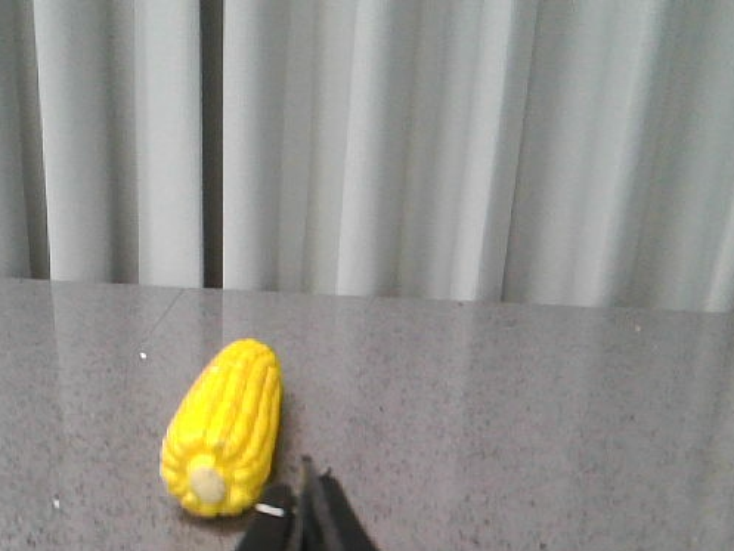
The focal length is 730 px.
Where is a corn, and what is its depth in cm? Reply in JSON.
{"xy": [217, 446], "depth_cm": 31.1}
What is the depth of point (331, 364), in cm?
53.3
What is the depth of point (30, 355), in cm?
52.5
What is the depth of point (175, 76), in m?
0.669
